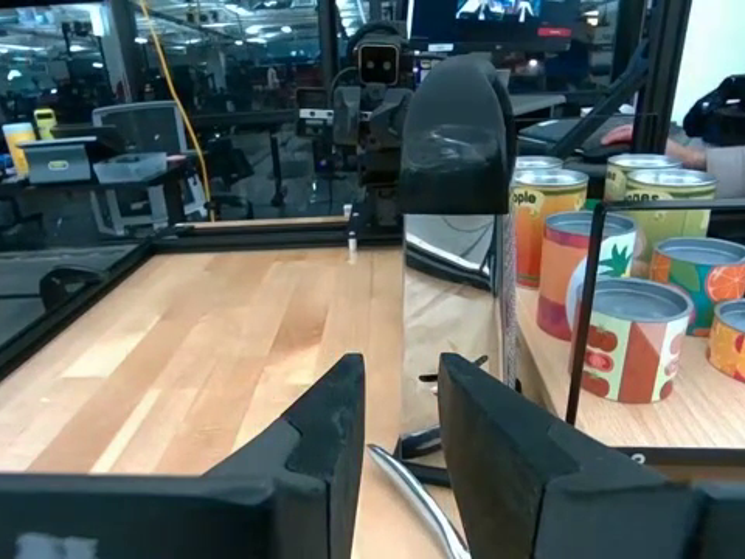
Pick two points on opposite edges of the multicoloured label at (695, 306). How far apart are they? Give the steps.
Real size ~ 5.4 cm
Edges: (692, 335), (701, 264)
Size in pixels = sqrt((701 - 692)**2 + (335 - 264)**2) = 72 px
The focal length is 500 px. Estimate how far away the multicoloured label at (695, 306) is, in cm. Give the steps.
Depth = focal length * real size / size in pixels = 500 * 5.4 / 72 = 37.5 cm
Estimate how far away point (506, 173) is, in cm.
24.2
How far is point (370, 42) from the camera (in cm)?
54.2
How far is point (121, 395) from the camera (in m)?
0.429
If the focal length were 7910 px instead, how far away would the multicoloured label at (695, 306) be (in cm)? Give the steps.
Depth = focal length * real size / size in pixels = 7910 * 5.4 / 72 = 593.2 cm
